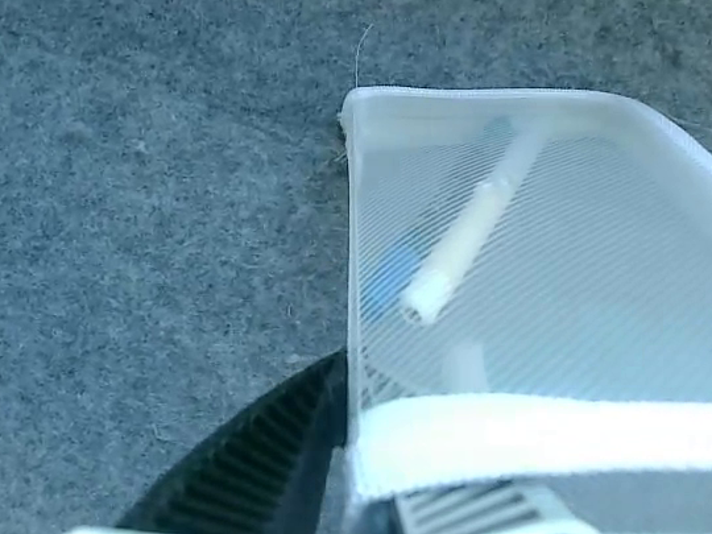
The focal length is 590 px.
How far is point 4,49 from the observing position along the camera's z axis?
27.4cm

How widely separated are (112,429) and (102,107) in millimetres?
145

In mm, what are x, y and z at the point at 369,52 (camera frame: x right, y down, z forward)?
(6, -96, 269)

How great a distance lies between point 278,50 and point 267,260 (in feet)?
0.308

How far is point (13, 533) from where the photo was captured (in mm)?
272

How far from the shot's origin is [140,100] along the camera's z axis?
27.2 cm

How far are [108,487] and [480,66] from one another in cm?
25.3

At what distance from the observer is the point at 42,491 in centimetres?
27.2

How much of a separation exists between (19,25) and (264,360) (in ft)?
0.612

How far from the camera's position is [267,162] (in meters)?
0.271

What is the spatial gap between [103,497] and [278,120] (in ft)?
0.618

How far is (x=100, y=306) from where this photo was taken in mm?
273

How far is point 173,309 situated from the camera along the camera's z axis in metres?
0.272

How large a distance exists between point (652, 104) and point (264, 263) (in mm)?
187

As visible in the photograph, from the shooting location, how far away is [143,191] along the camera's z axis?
0.894ft

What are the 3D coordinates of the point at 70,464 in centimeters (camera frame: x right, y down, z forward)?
(-12.9, 9.0, 27.2)

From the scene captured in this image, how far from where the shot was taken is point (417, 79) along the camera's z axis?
268mm

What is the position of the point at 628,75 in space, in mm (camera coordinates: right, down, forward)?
(121, -85, 264)
